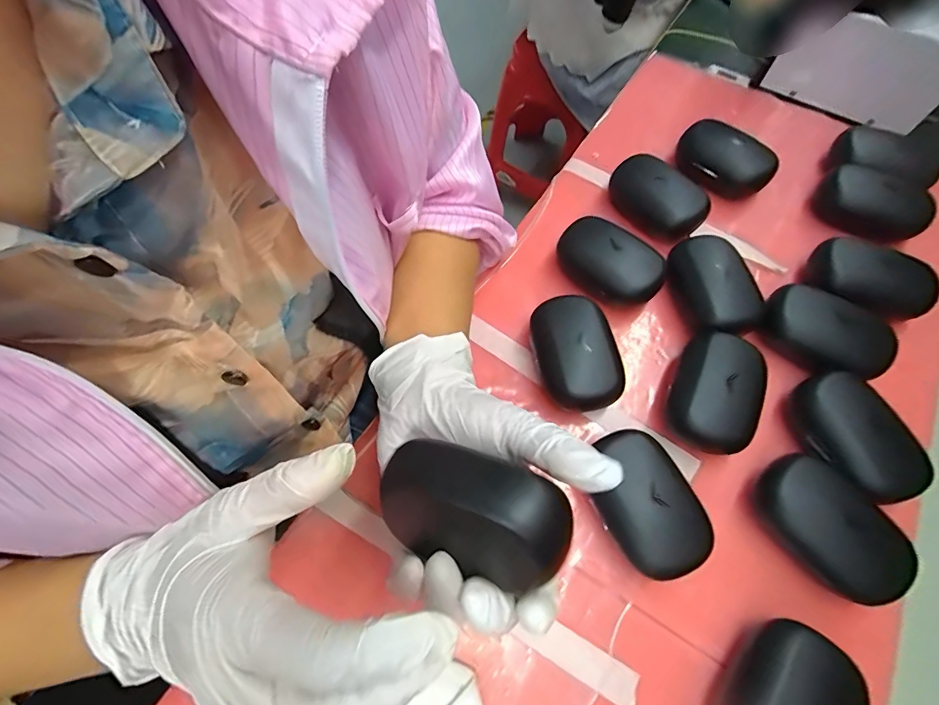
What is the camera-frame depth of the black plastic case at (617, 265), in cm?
34.8
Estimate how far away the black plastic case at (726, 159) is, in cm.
40.1
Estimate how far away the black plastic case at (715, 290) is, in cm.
33.7
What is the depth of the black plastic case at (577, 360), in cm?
31.2
